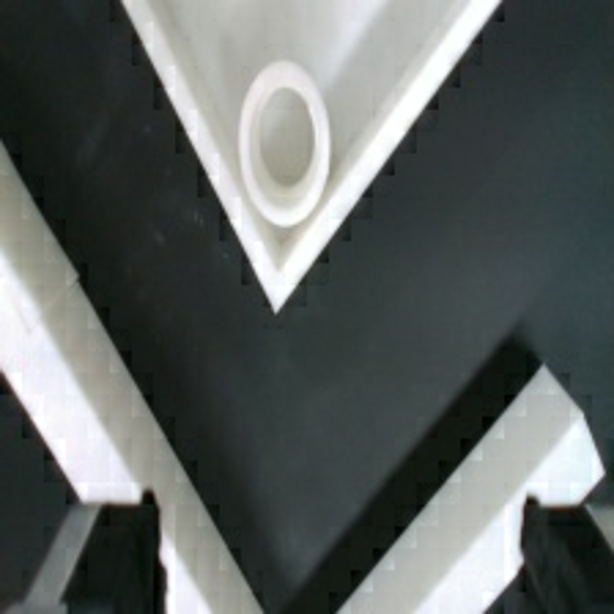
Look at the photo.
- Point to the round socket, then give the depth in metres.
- 286,138, 0.178 m
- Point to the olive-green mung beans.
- not in this picture
